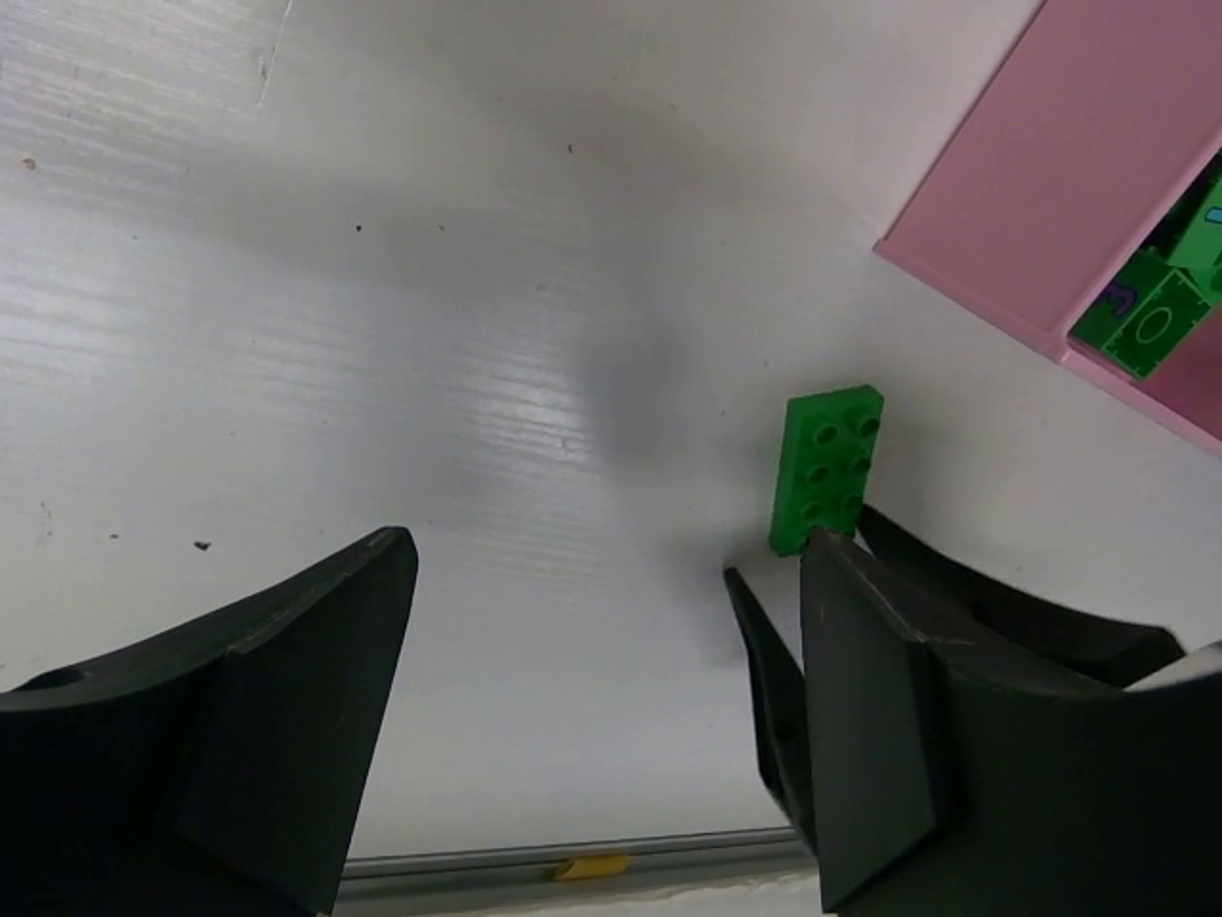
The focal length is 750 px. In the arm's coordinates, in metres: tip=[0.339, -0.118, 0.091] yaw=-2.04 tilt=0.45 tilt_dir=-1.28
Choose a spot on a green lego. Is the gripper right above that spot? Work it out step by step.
Green lego: at (833, 425)
Going straight down, the gripper lands at: (499, 381)
Error right in the image ≈ 0.106 m
Error up in the image ≈ -0.027 m
Image right, in the arm's axes = (cos(yaw), sin(yaw)) = (cos(-2.04), sin(-2.04)) = (-0.452, -0.892)
Image up, in the arm's axes = (-sin(yaw), cos(yaw)) = (0.892, -0.452)
Move = error right * image right + error up * image up = 0.106 * (-0.452, -0.892) + (-0.027) * (0.892, -0.452) = (-0.072, -0.082) m
Goal = tip + move = (0.339, -0.118) + (-0.072, -0.082) = (0.267, -0.200) m
Length of the move = sqrt((-0.072)^2 + (-0.082)^2) = 0.109 m
Lined up (within 0.02 m)? 0.109 >= 0.02, so no
